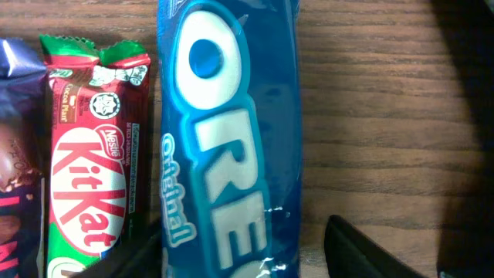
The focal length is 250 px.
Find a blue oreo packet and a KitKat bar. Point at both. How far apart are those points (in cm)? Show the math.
Blue oreo packet: pixel (232, 119), depth ≈ 6.8 cm
KitKat bar: pixel (98, 78), depth ≈ 8.6 cm
Offset across the image ≈ 5.0 cm
Depth offset = 8.6 − 6.8 = 1.8 cm
Straight-line distance = √(offset across the image² + depth offset²) = √(5.0² + 1.8²) = 5.3 cm
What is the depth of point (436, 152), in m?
0.114
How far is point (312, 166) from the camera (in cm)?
10.9
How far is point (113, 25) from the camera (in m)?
0.105
